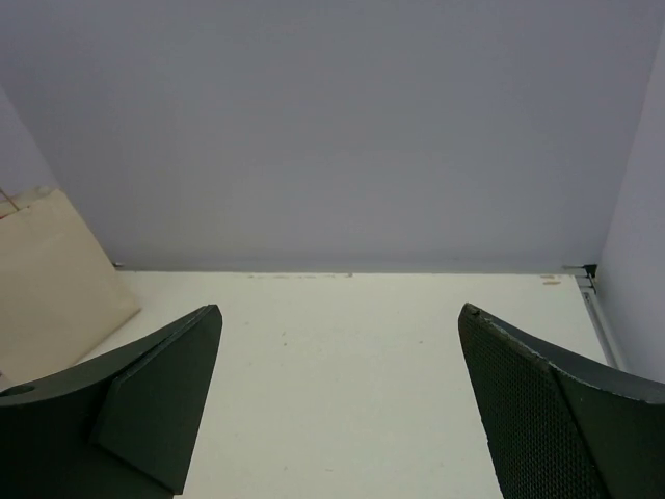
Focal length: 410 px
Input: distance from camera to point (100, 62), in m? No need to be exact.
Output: 0.76 meters
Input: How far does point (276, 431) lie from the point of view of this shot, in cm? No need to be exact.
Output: 61 centimeters
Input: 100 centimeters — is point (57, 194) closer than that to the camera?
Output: yes
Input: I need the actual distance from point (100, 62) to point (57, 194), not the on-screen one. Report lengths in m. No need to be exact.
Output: 0.26 meters
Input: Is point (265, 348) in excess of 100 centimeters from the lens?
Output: no
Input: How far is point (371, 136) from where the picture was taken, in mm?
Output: 739 millimeters
